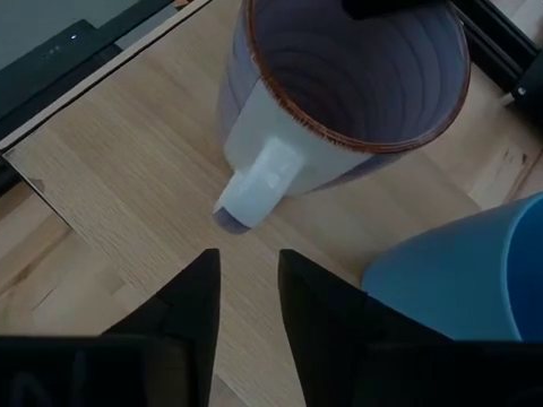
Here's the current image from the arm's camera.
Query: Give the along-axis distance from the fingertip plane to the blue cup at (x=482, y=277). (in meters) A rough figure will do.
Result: 0.01
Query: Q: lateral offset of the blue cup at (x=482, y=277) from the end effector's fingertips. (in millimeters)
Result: right by 77
